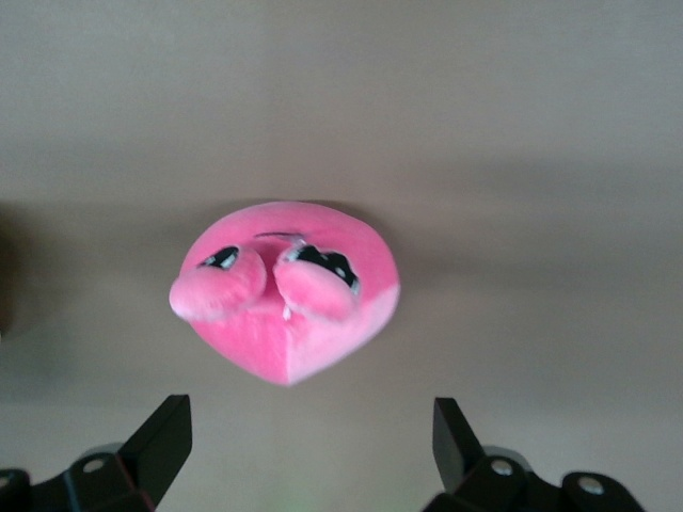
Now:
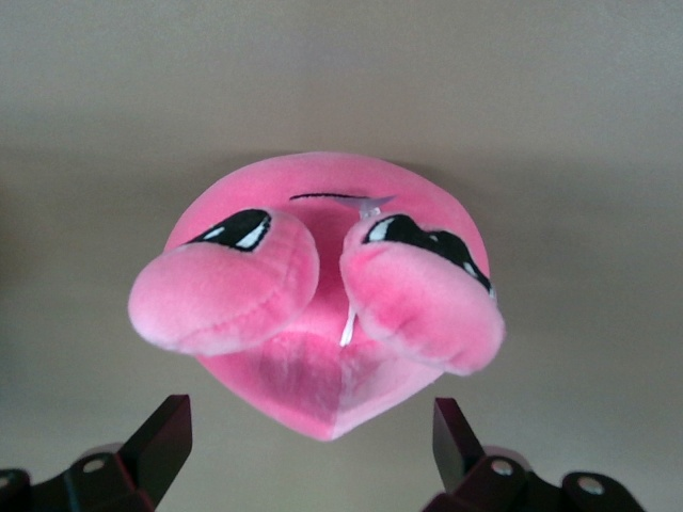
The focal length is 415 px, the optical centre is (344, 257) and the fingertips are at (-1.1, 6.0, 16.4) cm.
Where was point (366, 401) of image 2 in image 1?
[307, 355]
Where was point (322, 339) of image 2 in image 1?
[275, 317]
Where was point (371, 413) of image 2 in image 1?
[316, 365]
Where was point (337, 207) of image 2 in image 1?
[279, 241]
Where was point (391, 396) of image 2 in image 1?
[326, 353]
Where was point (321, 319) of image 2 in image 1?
[273, 305]
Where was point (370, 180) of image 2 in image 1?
[303, 222]
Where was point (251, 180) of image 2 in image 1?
[231, 225]
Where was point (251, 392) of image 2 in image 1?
[238, 355]
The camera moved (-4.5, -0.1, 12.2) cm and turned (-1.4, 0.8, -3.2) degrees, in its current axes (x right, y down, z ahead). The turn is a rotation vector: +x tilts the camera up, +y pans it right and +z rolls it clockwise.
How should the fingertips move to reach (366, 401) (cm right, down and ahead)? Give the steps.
Same point in image 1: (307, 355)
Lens distortion: small
Without the rotation = (307, 355) rotated by (1.4, -0.8, 3.2) degrees = (296, 342)
Parallax in x = 296 − 366 = -70 px
Pixels from centre = 296 − 344 = -48 px
Depth = (focal length × move right − pixels from centre × move ahead) / parallax = (415 × (-4.5) − (-48) × 12.2) / (-70) = (-1867.5 − (-585.6)) / (-70) = -1281.9 / (-70) = 18.3 cm
Right of the camera = (x − centre x) × depth / focal length = (366 − 344) × 18.3 / 415 = 1.0 cm
Down from the camera = (y − centre y) × depth / focal length = (401 − 257) × 18.3 / 415 = 6.3 cm
Offset = (right, down, depth) − fingertips = (1.0, 6.3, 18.3) − (-1.1, 6.0, 16.4) = (2.1, 0.3, 1.9) cm
Is that point where the fingertips would close? no
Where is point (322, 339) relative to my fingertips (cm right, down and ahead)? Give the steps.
Same point in image 1: (275, 317)
Lens distortion: small
Without the rotation = (275, 317) rotated by (1.4, -0.8, 3.2) degrees = (266, 303)
Parallax in x = 266 − 322 = -56 px
Pixels from centre = 266 − 344 = -78 px
Depth = (focal length × move right − pixels from centre × move ahead) / parallax = (415 × (-4.5) − (-78) × 12.2) / (-56) = (-1867.5 − (-951.6)) / (-56) = -915.9 / (-56) = 16.4 cm
Right of the camera = (x − centre x) × depth / focal length = (322 − 344) × 16.4 / 415 = -0.9 cm
Down from the camera = (y − centre y) × depth / focal length = (339 − 257) × 16.4 / 415 = 3.2 cm
Offset = (right, down, depth) − fingertips = (-0.9, 3.2, 16.4) − (-1.1, 6.0, 16.4) = (0.2, -2.8, 0.0) cm
Is that point where the fingertips would close? no
